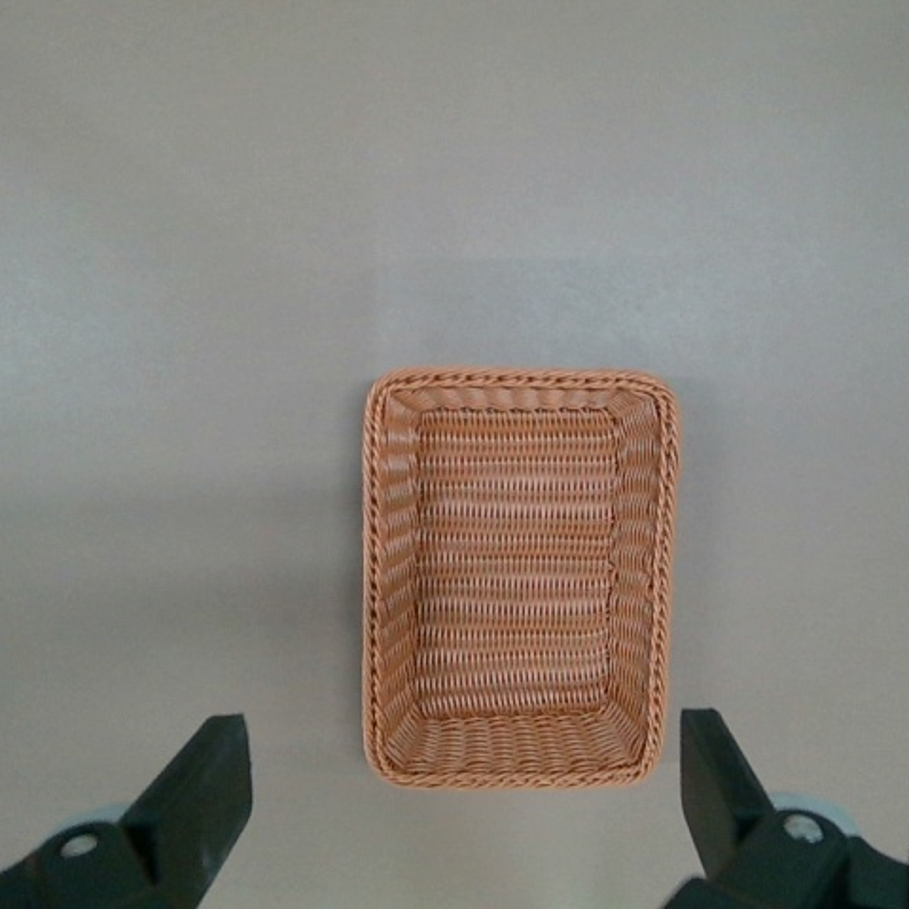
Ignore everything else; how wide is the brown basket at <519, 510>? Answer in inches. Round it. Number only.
9
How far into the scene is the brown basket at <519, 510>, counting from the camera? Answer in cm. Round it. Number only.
63
